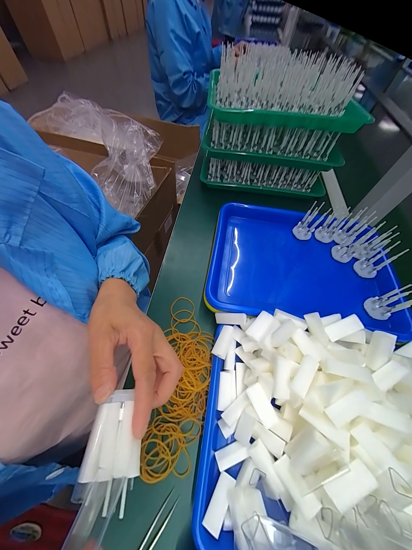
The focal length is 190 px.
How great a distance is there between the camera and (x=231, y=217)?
1.377 feet

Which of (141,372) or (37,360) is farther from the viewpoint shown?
(37,360)

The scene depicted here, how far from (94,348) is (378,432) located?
295mm

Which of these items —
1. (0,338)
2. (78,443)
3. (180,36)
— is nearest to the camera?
(0,338)

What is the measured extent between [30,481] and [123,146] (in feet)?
2.46

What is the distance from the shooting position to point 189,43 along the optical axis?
807 millimetres

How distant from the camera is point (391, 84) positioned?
5.101 ft

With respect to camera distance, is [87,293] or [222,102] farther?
[222,102]

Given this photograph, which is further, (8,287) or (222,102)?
(222,102)

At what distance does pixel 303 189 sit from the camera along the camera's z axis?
50.2 cm

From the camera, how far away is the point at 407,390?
9.26 inches

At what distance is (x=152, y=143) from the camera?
1.777 feet

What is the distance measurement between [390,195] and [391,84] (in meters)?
2.17

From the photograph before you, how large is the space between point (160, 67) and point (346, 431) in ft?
4.43

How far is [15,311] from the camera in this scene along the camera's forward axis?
0.17 metres

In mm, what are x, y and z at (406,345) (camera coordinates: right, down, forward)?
(300, 105, 282)

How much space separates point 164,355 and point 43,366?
0.12 metres

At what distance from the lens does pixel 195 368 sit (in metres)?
0.28

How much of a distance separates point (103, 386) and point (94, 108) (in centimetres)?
105.3

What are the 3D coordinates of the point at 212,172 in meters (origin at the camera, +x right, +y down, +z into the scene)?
(0.018, -0.279, 0.514)

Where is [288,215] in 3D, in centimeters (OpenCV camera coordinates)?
(17.5, -12.6, 39.8)

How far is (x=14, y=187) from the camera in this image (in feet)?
0.50

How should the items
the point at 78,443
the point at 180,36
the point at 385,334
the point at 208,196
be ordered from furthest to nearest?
the point at 180,36, the point at 208,196, the point at 78,443, the point at 385,334
